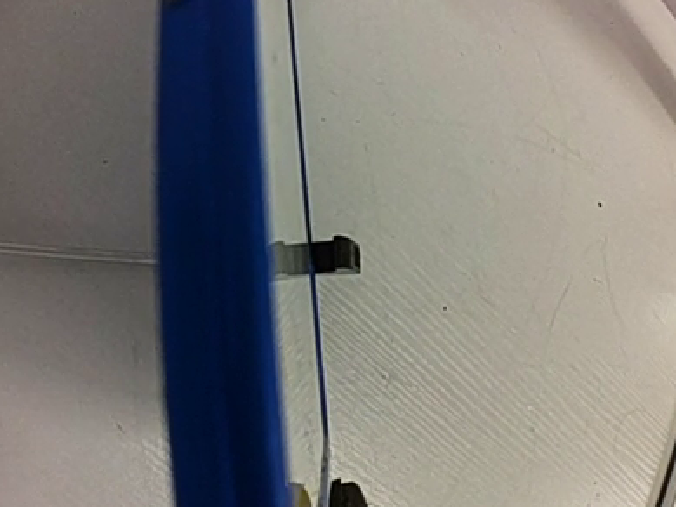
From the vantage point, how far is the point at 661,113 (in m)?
0.481

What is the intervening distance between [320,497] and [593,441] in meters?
0.191

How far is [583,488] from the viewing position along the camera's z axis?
1.060ft

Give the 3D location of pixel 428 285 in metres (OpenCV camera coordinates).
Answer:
(0.045, 0.016, 0.295)

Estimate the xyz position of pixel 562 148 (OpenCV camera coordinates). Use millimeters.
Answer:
(154, -70, 380)

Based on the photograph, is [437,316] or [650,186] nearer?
[437,316]

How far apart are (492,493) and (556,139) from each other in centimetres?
23.3

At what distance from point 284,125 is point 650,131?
0.355 meters

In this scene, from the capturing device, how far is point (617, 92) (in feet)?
1.457

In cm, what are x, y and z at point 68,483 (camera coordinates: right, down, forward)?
(-9.8, 8.7, 19.3)

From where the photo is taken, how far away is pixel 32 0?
22.1 centimetres

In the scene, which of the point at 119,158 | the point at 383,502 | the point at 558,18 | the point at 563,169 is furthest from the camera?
the point at 558,18

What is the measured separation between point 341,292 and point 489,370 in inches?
3.80

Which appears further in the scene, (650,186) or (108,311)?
(650,186)

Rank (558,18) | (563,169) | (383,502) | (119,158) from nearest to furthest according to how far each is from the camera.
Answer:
(119,158) → (383,502) → (563,169) → (558,18)

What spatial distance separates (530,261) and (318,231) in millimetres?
141

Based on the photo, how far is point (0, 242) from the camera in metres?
0.199

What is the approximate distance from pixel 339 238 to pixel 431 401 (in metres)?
0.097

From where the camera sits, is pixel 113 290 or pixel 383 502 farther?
pixel 383 502

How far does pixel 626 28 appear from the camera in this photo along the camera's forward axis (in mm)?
488

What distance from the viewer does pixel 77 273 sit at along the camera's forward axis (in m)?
0.212

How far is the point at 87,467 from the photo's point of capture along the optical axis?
0.198 m

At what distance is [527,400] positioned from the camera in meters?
0.313
